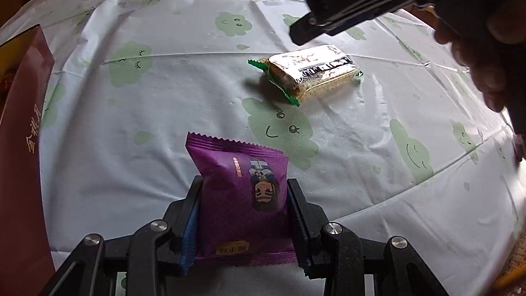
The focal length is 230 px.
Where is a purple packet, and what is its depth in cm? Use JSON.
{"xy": [244, 220], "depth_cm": 8.6}
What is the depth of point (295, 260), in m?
0.098
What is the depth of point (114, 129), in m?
0.139
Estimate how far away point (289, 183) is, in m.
0.106
